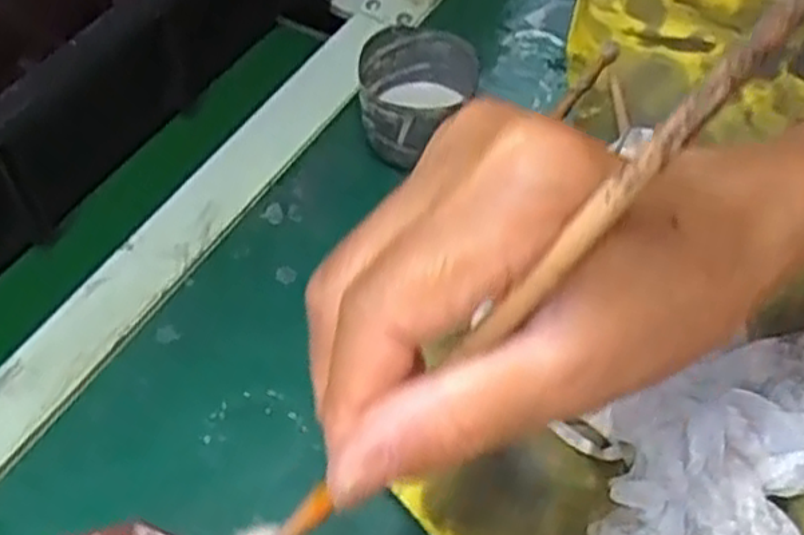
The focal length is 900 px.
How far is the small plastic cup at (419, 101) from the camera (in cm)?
51.3
